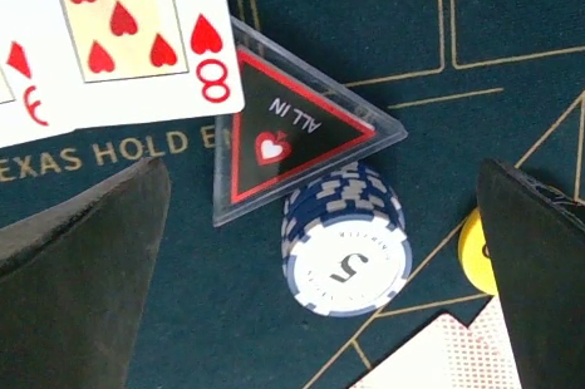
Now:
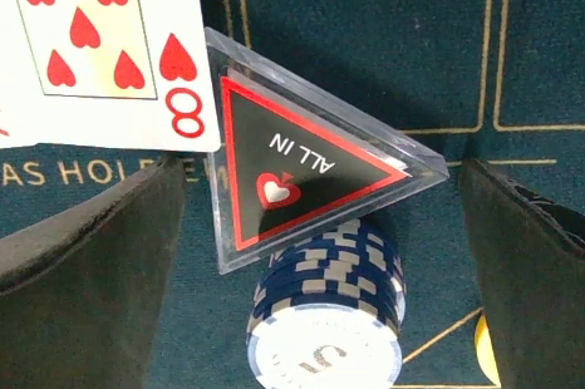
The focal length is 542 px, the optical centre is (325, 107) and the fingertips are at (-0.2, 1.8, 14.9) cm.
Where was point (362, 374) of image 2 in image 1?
[381, 275]
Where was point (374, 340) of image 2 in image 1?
[389, 242]
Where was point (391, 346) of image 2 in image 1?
[402, 246]
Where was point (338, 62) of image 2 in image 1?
[329, 26]
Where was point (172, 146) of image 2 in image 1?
[200, 112]
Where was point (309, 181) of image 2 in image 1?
[298, 140]
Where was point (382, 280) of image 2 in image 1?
[386, 198]
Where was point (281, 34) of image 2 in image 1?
[283, 9]
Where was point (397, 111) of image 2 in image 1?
[379, 62]
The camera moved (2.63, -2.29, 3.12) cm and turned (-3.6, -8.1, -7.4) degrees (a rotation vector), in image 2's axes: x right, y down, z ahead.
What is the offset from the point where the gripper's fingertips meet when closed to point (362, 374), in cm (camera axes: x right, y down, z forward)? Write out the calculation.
Same point in image 1: (381, 275)
Lens distortion: small
With the camera's turn undone = (381, 275) rotated by (3.6, 8.1, 7.4) degrees = (438, 252)
Disparity in y = 252 − 374 = -122 px
Pixels from centre = 252 − 107 = 145 px
Depth = (focal length × move down − pixels from centre × move ahead) ÷ disparity = (542 × (-2.29) − 145 × 3.12) ÷ (-122) = (-1241.18 − 452.4) ÷ (-122) = -1693.58 ÷ (-122) = 13.9 cm
Right of the camera = (x − centre x) × depth ÷ focal length = (362 − 325) × 13.9 ÷ 542 = 0.9 cm
Down from the camera = (y − centre y) × depth ÷ focal length = (374 − 107) × 13.9 ÷ 542 = 6.8 cm
From the fingertips = (right, down, depth) − fingertips = (0.9, 6.8, 13.9) − (-0.2, 1.8, 14.9) = (1.1, 5.0, -1.0) cm
Between the fingers? no
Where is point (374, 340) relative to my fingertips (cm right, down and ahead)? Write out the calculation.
Same point in image 1: (389, 242)
Lens distortion: small
With the camera's turn undone = (389, 242) rotated by (3.6, 8.1, 7.4) degrees = (451, 221)
Disparity in y = 221 − 340 = -119 px
Pixels from centre = 221 − 107 = 114 px
Depth = (focal length × move down − pixels from centre × move ahead) ÷ disparity = (542 × (-2.29) − 114 × 3.12) ÷ (-119) = (-1241.18 − 355.68) ÷ (-119) = -1596.86 ÷ (-119) = 13.4 cm
Right of the camera = (x − centre x) × depth ÷ focal length = (374 − 325) × 13.4 ÷ 542 = 1.2 cm
Down from the camera = (y − centre y) × depth ÷ focal length = (340 − 107) × 13.4 ÷ 542 = 5.8 cm
From the fingertips = (right, down, depth) − fingertips = (1.2, 5.8, 13.4) − (-0.2, 1.8, 14.9) = (1.4, 4.0, -1.5) cm
Between the fingers? maybe
